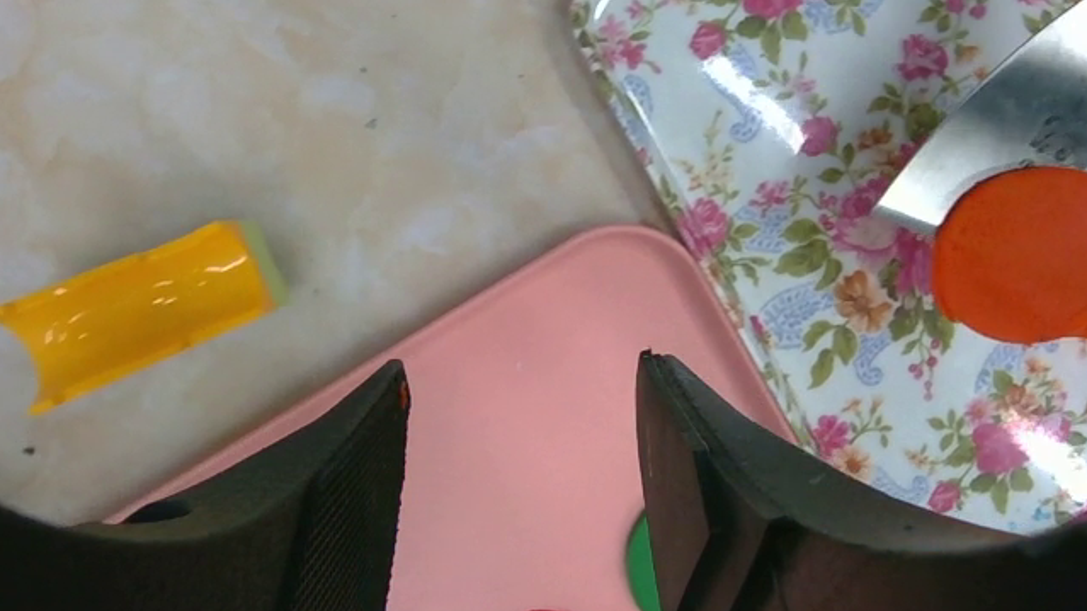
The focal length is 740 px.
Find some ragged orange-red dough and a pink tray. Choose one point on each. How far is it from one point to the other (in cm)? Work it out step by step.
Ragged orange-red dough: at (1043, 249), depth ≈ 22.6 cm
Pink tray: at (523, 470), depth ≈ 27.9 cm
Offset across the image ≈ 18.2 cm
Depth offset = 27.9 − 22.6 = 5.3 cm
Straight-line distance = √(offset across the image² + depth offset²) = √(18.2² + 5.3²) = 19.0 cm
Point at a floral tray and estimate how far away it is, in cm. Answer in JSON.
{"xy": [798, 19], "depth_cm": 27.1}
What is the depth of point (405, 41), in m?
0.264
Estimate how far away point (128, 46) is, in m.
0.257
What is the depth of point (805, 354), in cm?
28.3
